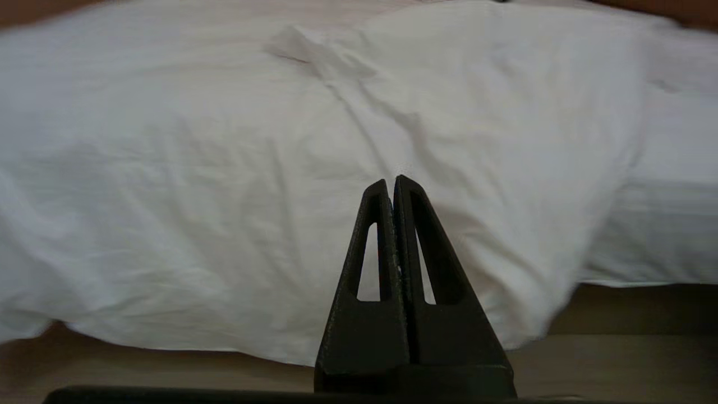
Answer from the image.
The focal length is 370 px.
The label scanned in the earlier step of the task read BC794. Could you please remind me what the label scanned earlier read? The label scanned earlier read BC794.
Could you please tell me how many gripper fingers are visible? Two fingers
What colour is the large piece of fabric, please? The large piece of fabric is white.
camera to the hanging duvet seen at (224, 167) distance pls I'd say 54.0 cm.
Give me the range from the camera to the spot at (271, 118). Roughly 56.5 cm.
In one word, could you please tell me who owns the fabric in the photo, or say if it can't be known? Unknown
